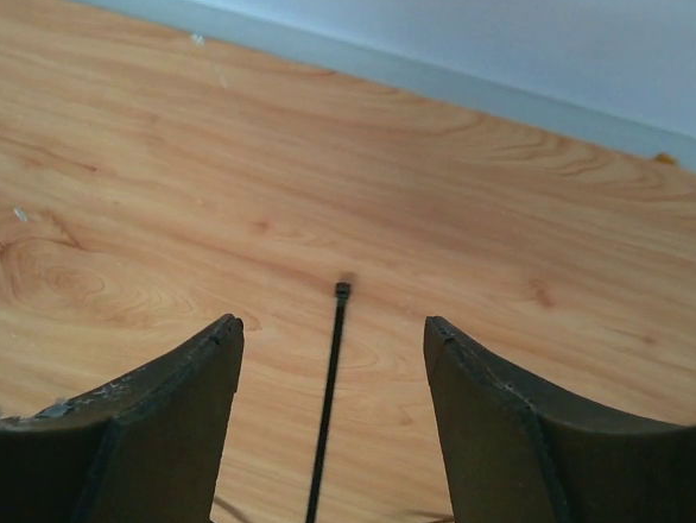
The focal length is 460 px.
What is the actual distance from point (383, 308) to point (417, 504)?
9.6 centimetres

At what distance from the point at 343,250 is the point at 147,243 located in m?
0.11

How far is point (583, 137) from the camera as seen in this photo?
25.4 cm

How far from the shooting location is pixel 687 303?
23.7 centimetres

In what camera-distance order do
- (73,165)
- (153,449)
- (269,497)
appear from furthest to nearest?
(73,165) → (269,497) → (153,449)

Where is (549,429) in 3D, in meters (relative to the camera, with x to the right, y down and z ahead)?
(0.028, 0.023, 0.063)

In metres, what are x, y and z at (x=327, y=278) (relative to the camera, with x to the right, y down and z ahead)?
(-0.011, 0.009, 0.242)

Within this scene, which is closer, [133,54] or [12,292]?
[12,292]

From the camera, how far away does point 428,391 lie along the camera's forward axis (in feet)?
0.76

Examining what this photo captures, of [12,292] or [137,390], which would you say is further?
[12,292]

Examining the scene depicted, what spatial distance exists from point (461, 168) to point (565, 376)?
4.70 inches

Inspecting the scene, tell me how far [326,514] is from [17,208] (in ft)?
0.77

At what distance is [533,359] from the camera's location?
9.20 inches

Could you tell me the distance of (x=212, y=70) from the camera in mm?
263

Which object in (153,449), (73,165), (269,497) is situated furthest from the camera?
(73,165)

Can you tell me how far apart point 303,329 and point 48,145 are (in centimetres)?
18.0

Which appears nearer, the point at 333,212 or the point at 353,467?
the point at 353,467

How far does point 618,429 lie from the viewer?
0.06 metres

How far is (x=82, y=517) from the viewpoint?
0.06 meters

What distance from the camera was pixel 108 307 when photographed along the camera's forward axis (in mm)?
241

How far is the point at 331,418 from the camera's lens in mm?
230

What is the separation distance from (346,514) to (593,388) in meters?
0.14

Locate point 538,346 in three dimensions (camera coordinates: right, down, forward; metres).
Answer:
(0.096, 0.043, 0.235)
